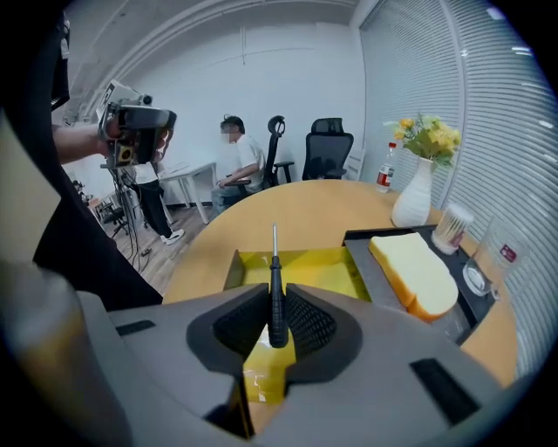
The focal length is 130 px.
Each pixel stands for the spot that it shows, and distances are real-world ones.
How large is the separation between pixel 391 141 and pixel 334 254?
1.228 m

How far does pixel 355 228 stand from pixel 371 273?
20.5 cm

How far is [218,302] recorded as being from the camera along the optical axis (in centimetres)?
6.2

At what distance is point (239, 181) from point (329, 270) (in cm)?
107.4

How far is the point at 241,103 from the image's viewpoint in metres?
1.324

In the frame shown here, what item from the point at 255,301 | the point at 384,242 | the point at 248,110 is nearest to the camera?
the point at 255,301

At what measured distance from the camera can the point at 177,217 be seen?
1.922 metres

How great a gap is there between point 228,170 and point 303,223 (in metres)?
1.845

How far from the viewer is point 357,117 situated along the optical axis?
1.225m

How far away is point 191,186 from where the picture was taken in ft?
4.628

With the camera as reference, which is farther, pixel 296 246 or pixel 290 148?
pixel 290 148

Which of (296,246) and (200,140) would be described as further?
(200,140)

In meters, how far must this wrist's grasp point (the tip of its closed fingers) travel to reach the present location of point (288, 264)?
0.132

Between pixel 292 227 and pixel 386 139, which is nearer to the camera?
pixel 292 227

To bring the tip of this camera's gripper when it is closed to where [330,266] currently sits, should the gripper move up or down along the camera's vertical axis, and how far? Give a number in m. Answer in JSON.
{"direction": "down", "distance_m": 0.037}

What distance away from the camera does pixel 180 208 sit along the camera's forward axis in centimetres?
223.8

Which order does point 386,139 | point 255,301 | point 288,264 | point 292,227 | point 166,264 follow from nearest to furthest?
point 255,301 < point 288,264 < point 292,227 < point 386,139 < point 166,264

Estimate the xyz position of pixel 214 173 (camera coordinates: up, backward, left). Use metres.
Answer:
(0.712, -1.849, 1.018)

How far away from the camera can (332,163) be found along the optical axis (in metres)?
1.211

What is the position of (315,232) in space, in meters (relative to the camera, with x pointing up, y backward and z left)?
(-0.034, -0.327, -0.088)

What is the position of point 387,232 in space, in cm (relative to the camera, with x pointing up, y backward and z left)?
(-2.4, -19.4, -18.9)

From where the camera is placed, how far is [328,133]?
3.762ft

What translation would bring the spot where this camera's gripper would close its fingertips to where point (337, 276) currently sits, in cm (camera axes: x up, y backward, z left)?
(-4.9, -10.7, -10.9)

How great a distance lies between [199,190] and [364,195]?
2.384m

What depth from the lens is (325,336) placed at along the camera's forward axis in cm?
5.3

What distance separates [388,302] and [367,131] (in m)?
1.712

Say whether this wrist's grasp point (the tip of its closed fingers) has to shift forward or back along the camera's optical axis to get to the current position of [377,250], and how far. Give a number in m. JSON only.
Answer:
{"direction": "forward", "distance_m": 0.060}
